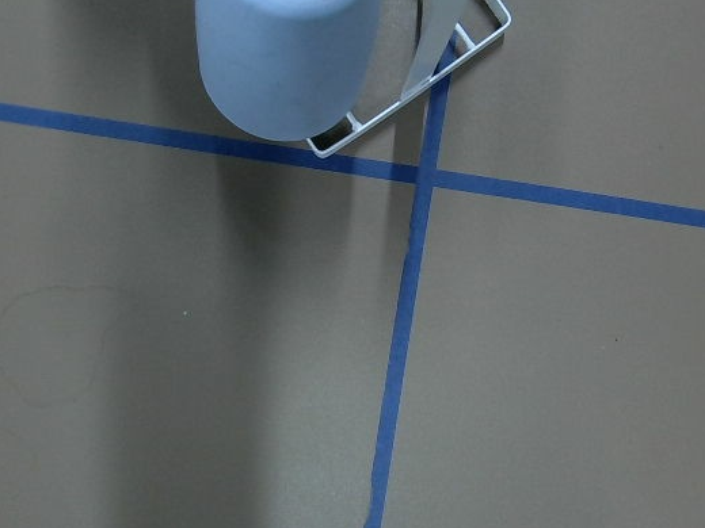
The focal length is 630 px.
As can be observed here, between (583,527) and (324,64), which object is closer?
(324,64)

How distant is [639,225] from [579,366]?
3.51 inches

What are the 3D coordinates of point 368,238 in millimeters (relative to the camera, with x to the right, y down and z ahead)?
(9, -14, 358)

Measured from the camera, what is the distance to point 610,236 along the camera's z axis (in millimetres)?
360

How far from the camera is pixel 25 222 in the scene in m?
0.36

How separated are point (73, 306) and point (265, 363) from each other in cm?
11.3

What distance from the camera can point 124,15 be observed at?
354 mm

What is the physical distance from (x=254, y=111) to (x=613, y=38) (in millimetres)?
224

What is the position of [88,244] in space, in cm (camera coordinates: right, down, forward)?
(-14.9, -1.1, 35.7)

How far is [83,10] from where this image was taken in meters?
0.35

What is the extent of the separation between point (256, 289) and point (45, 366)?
0.13 meters

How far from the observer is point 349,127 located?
1.162 ft

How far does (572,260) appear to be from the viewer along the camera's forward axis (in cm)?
36.0

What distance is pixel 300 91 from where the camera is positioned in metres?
0.24

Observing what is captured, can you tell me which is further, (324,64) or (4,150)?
(4,150)

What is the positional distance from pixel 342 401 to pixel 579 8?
26.3 cm

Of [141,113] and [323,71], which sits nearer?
[323,71]

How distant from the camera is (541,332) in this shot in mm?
361

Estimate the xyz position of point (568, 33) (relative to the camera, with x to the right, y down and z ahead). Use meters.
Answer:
(0.124, -0.132, 0.357)

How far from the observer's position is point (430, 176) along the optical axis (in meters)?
0.36

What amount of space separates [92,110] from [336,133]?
13.7cm
